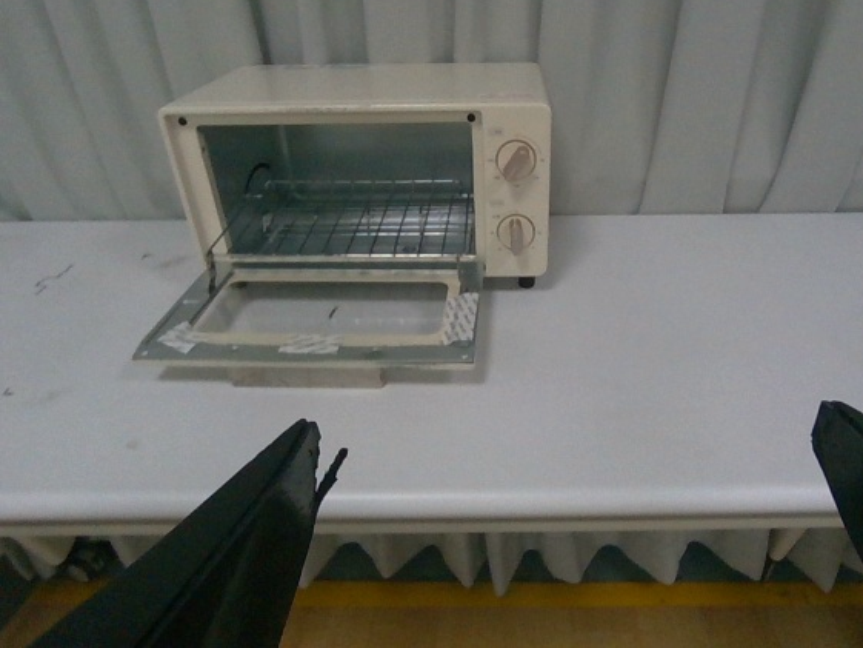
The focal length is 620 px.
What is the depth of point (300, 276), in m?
0.60
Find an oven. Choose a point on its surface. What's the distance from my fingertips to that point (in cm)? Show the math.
Where the fingertips would meet: pixel (541, 423), depth ≈ 10.0 cm
Oven: pixel (357, 197), depth ≈ 75.6 cm
Forward = object depth - fingertip depth = 75.6 - 10.0 = 65.6 cm
Right of the fingertips ≈ -17.5 cm
Down from the fingertips ≈ -13.1 cm
Straight-line distance = √(forward² + right² + down²) = √(65.6² + (-17.5)² + (-13.1)²) = 69.1 cm
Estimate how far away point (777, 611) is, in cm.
94.9
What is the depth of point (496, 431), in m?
0.48
